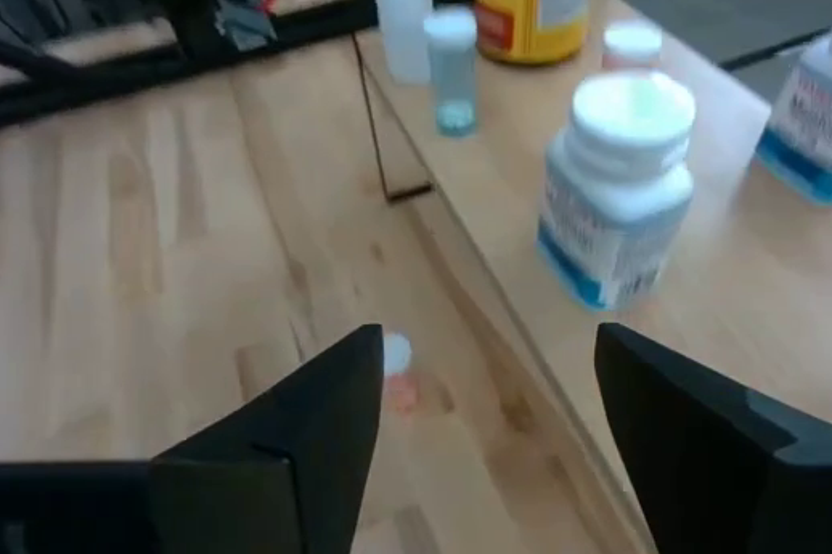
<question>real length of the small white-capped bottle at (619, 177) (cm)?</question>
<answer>9.0 centimetres</answer>
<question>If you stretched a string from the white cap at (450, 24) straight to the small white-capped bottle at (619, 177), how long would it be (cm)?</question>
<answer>13.3 centimetres</answer>
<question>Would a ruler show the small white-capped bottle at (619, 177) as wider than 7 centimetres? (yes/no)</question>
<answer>no</answer>
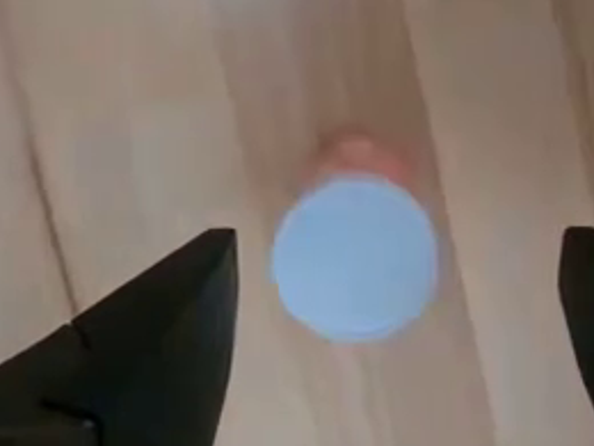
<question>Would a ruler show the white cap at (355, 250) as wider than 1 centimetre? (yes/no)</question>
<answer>yes</answer>
